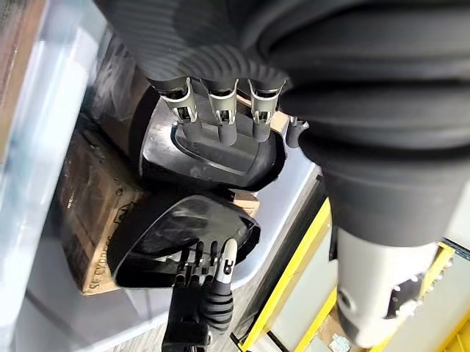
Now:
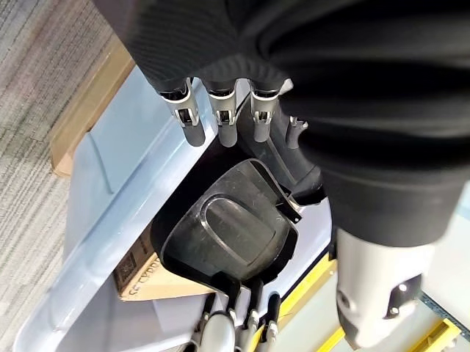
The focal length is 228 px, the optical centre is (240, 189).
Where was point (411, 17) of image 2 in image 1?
on the gripper
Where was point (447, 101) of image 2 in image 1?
on the gripper
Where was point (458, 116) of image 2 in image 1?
on the gripper
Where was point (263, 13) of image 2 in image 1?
on the gripper
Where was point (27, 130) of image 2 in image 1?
out of view
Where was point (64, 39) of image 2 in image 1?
out of view
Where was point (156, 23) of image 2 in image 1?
on the gripper
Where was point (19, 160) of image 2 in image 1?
out of view
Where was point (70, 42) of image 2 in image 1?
out of view
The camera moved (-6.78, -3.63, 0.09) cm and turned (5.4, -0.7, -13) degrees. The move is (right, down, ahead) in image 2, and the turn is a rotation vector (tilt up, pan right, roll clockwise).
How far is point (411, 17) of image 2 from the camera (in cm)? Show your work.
Same point in image 1: it moves with the camera, so can't triangulate
Depth by eye ≈ 3.6 cm
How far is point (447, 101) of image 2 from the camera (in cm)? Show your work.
Same point in image 1: it moves with the camera, so can't triangulate
Depth by eye ≈ 3.9 cm
